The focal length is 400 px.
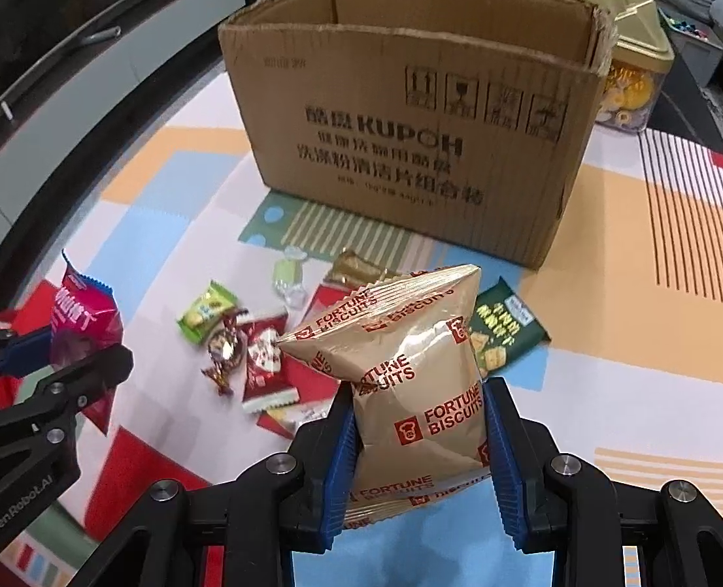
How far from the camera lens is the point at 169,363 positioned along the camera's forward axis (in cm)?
26.5

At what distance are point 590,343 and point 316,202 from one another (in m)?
0.233

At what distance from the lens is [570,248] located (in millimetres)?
266

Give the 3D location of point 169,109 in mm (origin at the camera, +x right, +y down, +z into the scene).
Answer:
(-765, -687, 1312)

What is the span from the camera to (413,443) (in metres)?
0.093

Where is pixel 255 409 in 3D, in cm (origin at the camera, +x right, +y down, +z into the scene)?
(-6.5, 6.9, 23.1)

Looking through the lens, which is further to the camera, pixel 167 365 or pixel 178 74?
pixel 178 74

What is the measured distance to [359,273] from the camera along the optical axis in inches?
10.54

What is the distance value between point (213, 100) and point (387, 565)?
521 millimetres

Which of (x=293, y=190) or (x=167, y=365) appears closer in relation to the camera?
(x=167, y=365)

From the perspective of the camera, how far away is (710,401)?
186mm

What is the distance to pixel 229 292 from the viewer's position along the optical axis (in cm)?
28.9

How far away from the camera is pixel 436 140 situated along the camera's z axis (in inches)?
8.12

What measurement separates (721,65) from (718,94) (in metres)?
0.158

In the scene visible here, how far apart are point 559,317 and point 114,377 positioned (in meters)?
0.256

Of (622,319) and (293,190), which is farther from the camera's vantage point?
(293,190)

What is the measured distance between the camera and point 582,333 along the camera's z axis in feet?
0.757

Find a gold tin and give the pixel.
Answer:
(625, 45)
